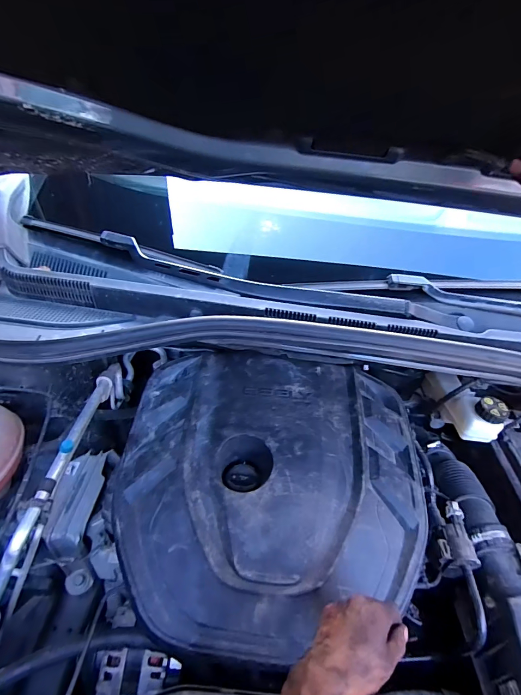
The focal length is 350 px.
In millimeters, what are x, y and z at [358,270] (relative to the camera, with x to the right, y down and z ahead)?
(226, -176, 809)

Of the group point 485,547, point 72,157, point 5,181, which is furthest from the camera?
point 5,181

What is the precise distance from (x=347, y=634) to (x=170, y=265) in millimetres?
583

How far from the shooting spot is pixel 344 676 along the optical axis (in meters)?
0.326

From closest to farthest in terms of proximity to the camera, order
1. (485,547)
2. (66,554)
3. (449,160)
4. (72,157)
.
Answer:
(449,160) < (72,157) < (485,547) < (66,554)

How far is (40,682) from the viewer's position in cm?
57.8

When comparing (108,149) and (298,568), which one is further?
(298,568)

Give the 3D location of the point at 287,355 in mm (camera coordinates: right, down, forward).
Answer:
(50, 15, 647)

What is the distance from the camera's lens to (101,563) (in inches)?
22.67

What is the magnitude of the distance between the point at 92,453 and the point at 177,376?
9.68 inches

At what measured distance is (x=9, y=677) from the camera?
446mm

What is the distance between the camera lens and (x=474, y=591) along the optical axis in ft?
1.582

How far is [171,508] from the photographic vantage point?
1.706 ft

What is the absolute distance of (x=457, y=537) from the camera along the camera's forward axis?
52.7 centimetres

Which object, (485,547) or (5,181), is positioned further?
(5,181)

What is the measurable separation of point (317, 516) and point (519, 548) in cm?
30.9

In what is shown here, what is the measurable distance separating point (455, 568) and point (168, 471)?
0.453 m

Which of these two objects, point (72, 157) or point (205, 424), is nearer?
point (72, 157)

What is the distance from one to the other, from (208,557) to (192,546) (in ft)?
0.088

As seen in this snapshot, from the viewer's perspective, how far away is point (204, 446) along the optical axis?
58.8cm

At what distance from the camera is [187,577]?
477 millimetres

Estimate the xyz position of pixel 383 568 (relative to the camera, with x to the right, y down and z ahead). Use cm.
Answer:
(17.5, 31.5, 50.2)

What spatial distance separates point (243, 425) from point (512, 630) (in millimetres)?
446
